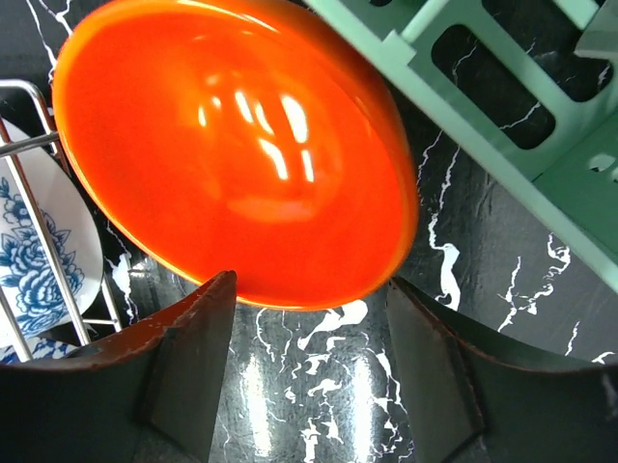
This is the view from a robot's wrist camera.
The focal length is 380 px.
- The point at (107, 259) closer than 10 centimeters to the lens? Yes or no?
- no
